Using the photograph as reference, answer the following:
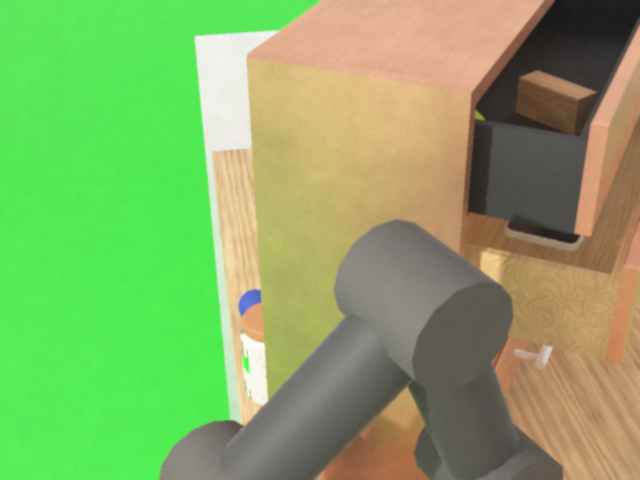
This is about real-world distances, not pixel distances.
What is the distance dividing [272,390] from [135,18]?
11.875 ft

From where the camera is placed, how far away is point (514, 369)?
1.043 meters

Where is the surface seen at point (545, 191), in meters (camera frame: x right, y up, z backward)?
(0.167, 0.036, -0.688)

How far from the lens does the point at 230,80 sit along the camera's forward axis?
59.72 inches

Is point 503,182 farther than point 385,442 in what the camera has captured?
No

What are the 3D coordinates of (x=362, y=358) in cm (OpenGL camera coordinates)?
(2.7, -7.6, -59.5)

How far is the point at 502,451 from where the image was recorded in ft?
2.255

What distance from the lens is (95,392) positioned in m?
2.089

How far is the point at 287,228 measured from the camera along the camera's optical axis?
78.0 centimetres

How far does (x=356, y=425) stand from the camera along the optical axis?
618 millimetres

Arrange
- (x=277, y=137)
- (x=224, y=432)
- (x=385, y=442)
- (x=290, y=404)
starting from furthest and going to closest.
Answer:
(x=385, y=442)
(x=277, y=137)
(x=224, y=432)
(x=290, y=404)

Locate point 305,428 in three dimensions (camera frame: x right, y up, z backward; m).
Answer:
(-0.010, -0.125, -0.617)

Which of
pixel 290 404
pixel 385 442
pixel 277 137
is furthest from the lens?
pixel 385 442

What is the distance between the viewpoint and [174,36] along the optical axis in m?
4.021

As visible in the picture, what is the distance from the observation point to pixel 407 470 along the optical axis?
2.839ft

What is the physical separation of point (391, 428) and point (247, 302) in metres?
0.352

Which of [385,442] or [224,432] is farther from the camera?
[385,442]

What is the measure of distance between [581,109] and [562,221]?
165 mm

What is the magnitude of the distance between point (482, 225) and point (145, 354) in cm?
143.8

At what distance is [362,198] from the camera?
2.402 ft

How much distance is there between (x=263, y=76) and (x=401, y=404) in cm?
31.6

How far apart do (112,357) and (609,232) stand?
5.029 ft
